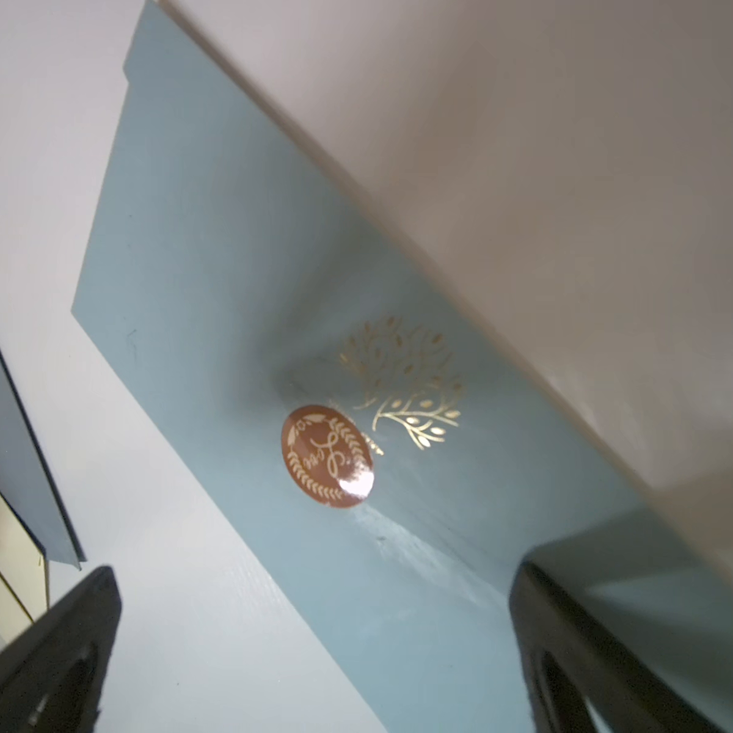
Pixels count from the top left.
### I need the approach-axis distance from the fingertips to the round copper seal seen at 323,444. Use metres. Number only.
0.034

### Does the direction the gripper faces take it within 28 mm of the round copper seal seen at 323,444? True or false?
true

